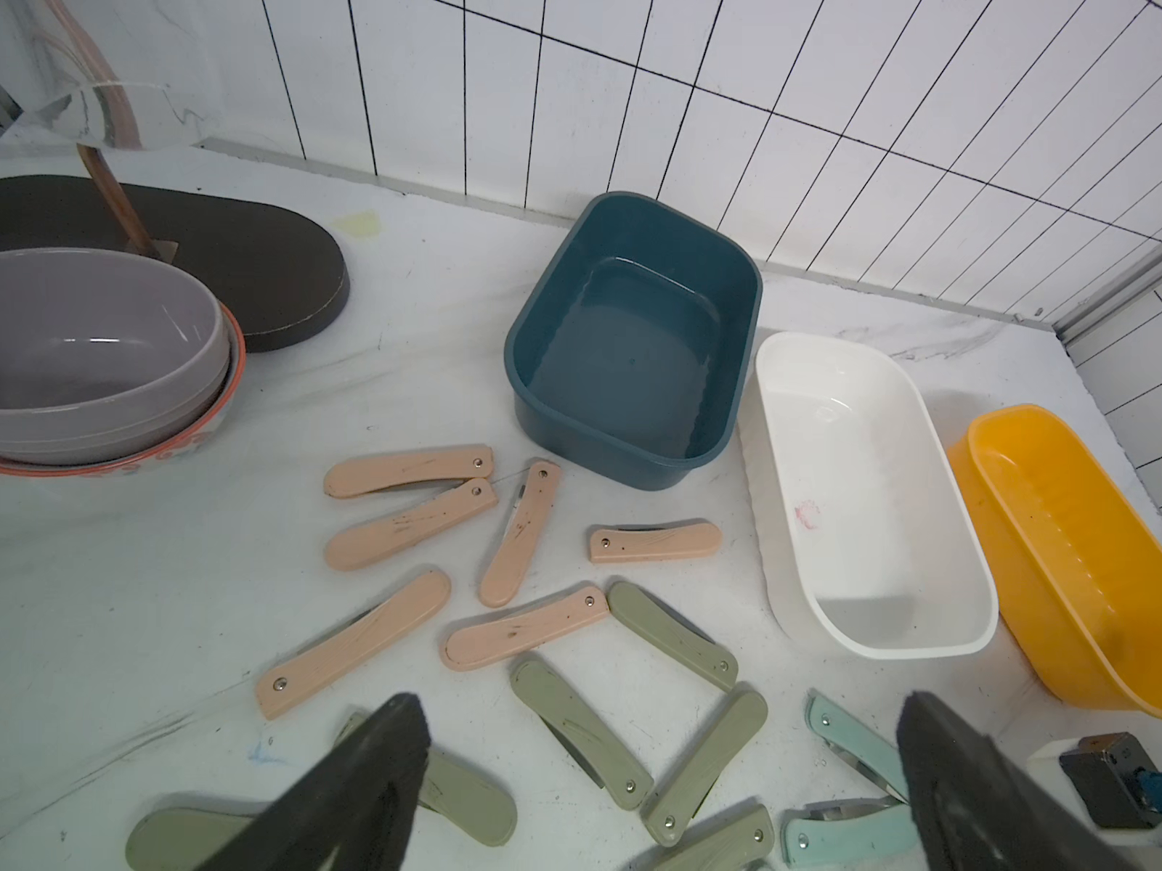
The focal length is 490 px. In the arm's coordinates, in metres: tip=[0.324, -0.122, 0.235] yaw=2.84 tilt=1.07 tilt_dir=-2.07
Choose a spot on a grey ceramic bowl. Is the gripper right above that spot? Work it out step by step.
Grey ceramic bowl: at (76, 340)
Spot straight below the gripper: (516, 753)
Offset right in the image ≈ -0.257 m
Offset up in the image ≈ 0.172 m
Image right, in the arm's axes = (cos(yaw), sin(yaw)) = (cos(2.84), sin(2.84)) = (-0.955, 0.297)
Image up, in the arm's axes = (-sin(yaw), cos(yaw)) = (-0.297, -0.955)
Move = offset right × image right + offset up × image up = -0.257 × (-0.955, 0.297) + 0.172 × (-0.297, -0.955) = (0.194, -0.241) m
Goal = tip + move = (0.324, -0.122) + (0.194, -0.241) = (0.518, -0.363) m
Distance to move = √(0.194² + (-0.241)²) = 0.309 m
Lined up (within 0.02 m)? 0.309 ≥ 0.02, so no
